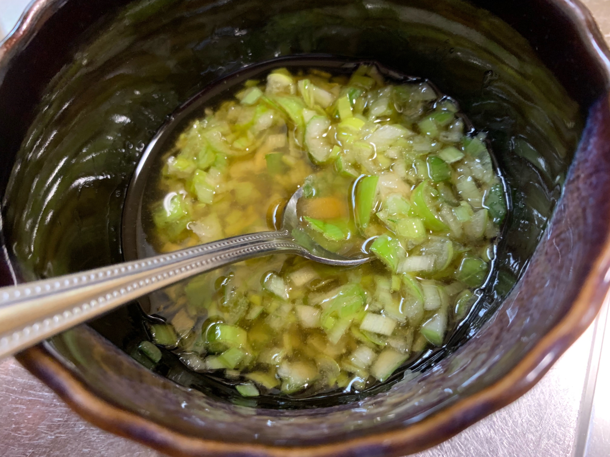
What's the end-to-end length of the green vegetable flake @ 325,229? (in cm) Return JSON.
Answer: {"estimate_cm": 1.4}
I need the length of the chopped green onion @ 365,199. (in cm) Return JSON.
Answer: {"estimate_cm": 1.6}
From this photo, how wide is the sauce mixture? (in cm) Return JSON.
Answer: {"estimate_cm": 11.8}
